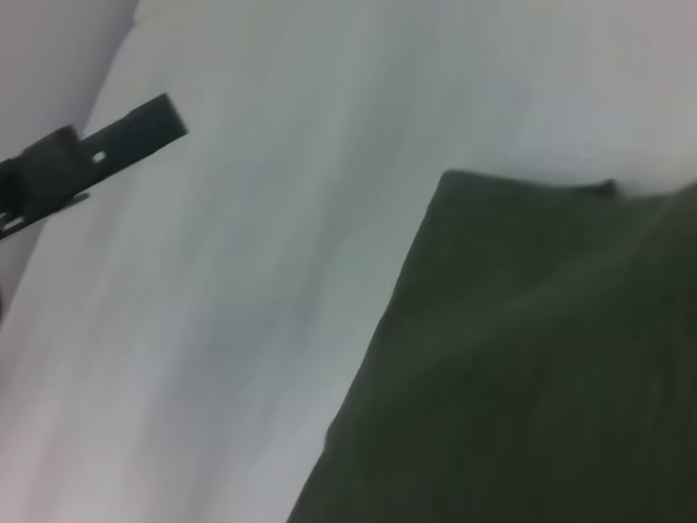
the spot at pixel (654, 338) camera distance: 8.0 inches.
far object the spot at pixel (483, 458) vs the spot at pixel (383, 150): The spot at pixel (383, 150).
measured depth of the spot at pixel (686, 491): 7.3 inches.
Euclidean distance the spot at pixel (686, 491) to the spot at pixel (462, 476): 2.5 inches.
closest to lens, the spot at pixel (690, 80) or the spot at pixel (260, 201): The spot at pixel (690, 80).
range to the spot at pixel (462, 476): 9.2 inches.
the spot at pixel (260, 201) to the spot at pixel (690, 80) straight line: 10.9 inches.
